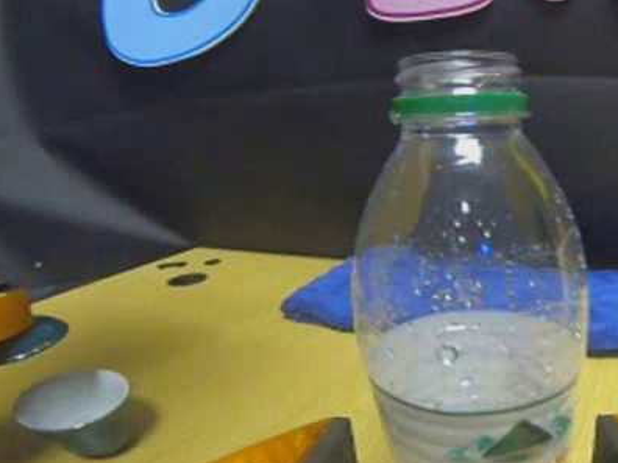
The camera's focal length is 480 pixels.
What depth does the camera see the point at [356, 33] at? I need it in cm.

43.9 cm

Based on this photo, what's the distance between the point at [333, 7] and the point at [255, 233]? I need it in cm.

35.6 cm

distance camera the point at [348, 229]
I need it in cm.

57.6 cm

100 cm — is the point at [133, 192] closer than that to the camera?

Yep

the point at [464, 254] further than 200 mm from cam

Nope

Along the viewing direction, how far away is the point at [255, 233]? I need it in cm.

66.2 cm

